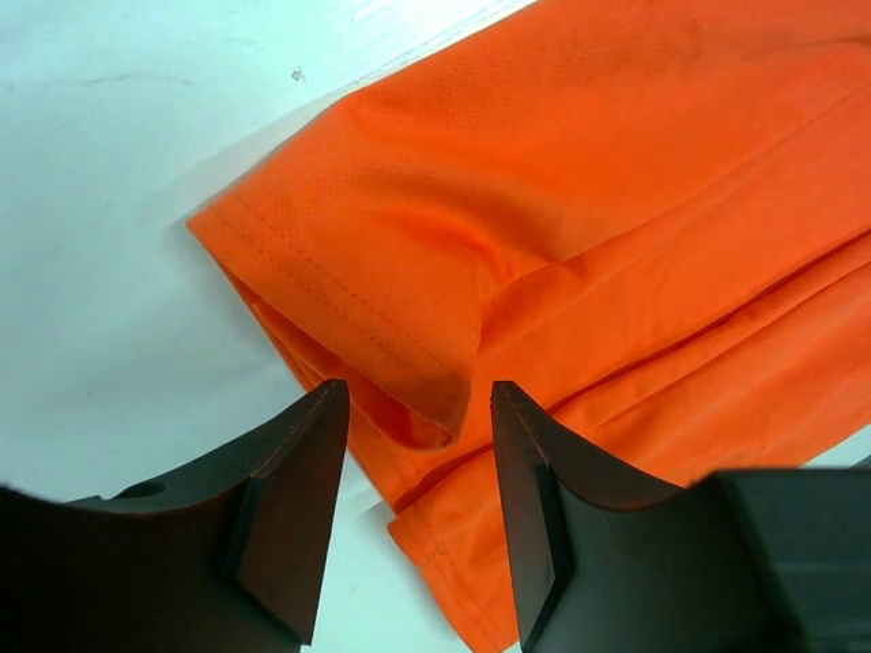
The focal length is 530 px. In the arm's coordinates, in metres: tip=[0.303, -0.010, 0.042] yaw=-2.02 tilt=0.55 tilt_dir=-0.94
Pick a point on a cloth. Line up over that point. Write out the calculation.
Cloth: pixel (600, 207)
Going straight down, the gripper lands at: (413, 382)
Gap right in the picture: about 0.065 m
Gap up in the picture: about 0.045 m
Picture right, in the arm's axes = (cos(yaw), sin(yaw)) = (cos(-2.02), sin(-2.02)) = (-0.434, -0.901)
Picture up, in the arm's axes = (-sin(yaw), cos(yaw)) = (0.901, -0.434)
Move = gap right * picture right + gap up * picture up = 0.065 * (-0.434, -0.901) + 0.045 * (0.901, -0.434) = (0.012, -0.078) m
Goal = tip + move = (0.303, -0.010) + (0.012, -0.078) = (0.315, -0.088) m
Distance to move = sqrt(0.012^2 + (-0.078)^2) = 0.079 m
Lined up to begin with (within 0.02 m)? 0.079 >= 0.02, so no
